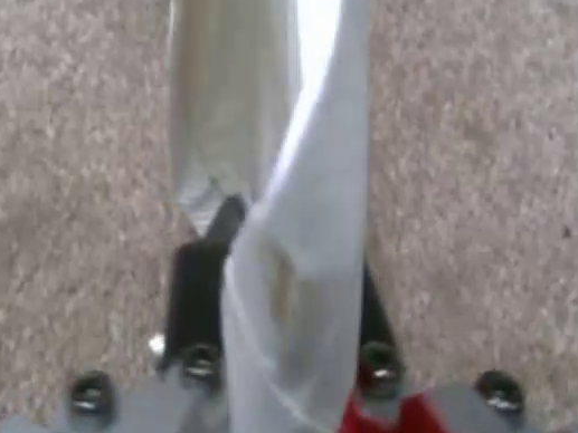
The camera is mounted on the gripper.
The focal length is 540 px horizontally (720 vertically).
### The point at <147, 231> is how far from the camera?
That's 146 millimetres.

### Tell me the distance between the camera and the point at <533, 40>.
Looks like 176 millimetres.

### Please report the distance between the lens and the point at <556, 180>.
That's 165 millimetres.

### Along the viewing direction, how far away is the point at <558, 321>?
About 152 millimetres.

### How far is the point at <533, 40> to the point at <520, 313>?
About 65 millimetres, straight-line.

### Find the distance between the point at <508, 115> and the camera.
I'd say 168 millimetres.

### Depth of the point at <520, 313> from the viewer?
About 151 millimetres from the camera.

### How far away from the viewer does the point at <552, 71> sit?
The depth is 174 millimetres.

